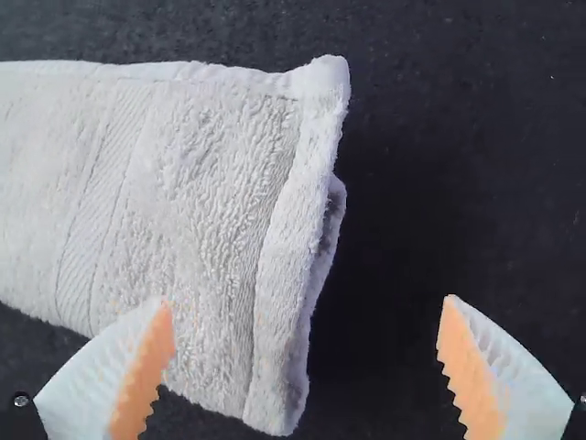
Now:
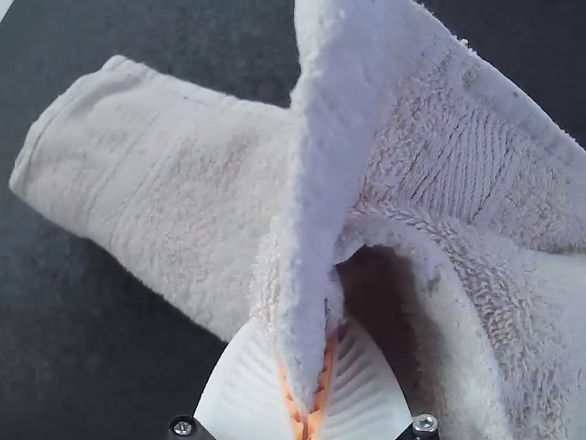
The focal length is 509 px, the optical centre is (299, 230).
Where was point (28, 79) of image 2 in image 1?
out of view
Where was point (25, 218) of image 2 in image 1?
out of view
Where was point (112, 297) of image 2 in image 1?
out of view
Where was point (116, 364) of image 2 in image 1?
out of view
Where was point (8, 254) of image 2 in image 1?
out of view
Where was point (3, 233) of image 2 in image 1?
out of view
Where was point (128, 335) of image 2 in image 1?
out of view
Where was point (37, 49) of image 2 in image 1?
out of view
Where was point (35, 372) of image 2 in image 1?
out of view
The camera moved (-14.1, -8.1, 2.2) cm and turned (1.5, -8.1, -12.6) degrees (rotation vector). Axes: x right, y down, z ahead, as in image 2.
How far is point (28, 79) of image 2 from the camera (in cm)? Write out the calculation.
Same point in image 1: out of view, so can't triangulate
Depth ≈ 36.0 cm
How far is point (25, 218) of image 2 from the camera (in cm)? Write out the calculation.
Same point in image 1: out of view, so can't triangulate
Depth ≈ 31.4 cm
